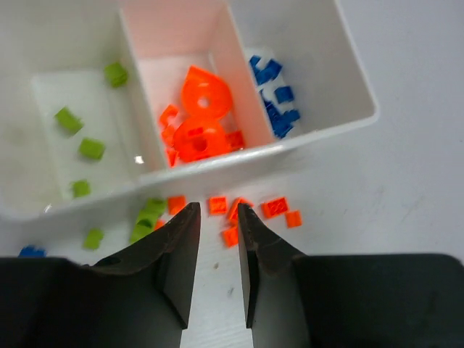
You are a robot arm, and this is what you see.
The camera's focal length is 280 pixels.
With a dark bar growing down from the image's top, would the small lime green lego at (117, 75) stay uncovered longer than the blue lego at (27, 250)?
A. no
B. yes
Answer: A
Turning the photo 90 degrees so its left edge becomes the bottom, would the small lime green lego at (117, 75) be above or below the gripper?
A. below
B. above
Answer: A
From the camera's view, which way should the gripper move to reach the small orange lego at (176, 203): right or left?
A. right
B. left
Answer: B
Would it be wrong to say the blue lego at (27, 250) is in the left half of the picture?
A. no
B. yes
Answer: A
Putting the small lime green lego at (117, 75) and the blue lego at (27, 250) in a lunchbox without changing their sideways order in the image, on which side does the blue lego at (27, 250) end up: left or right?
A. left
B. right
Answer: A
